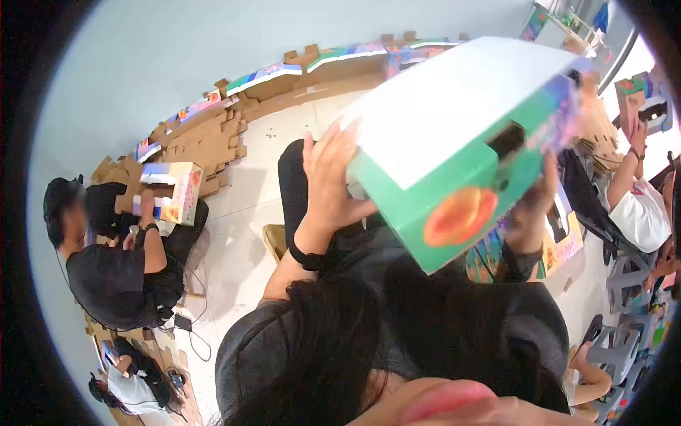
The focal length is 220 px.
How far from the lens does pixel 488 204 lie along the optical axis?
0.525 feet

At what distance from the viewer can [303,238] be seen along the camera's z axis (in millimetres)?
309

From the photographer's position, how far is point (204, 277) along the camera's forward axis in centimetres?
88.4

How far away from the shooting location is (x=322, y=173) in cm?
23.3

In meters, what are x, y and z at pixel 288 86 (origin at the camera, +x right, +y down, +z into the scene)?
(-0.462, -0.829, 1.234)

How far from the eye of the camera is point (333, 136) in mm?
223

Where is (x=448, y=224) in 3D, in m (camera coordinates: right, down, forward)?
(0.067, 0.010, 0.151)

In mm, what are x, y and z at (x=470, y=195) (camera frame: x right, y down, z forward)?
(80, -11, 141)

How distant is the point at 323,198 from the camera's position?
257 millimetres

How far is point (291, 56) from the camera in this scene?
104.3 centimetres

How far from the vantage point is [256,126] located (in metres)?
1.22

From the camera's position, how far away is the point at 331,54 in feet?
3.42
